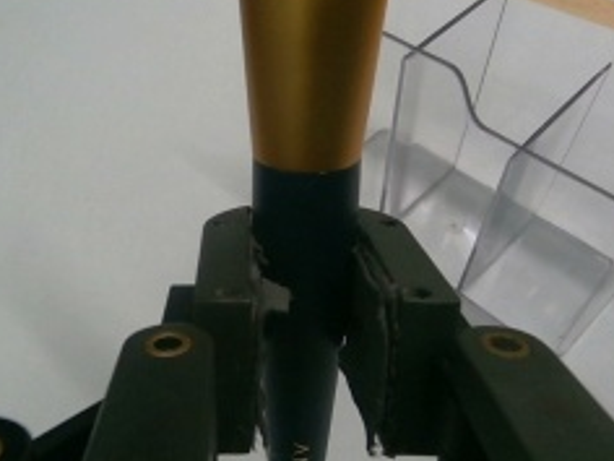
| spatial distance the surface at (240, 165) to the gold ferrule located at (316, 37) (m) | 0.217 |
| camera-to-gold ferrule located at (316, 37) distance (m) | 0.070 |
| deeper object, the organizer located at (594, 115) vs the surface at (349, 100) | organizer located at (594, 115) |
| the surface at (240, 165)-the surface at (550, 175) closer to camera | surface at (550, 175) |
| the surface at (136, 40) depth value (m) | 0.349 |
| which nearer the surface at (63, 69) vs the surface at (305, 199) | surface at (305, 199) |
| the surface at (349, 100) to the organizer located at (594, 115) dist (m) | 0.177 |
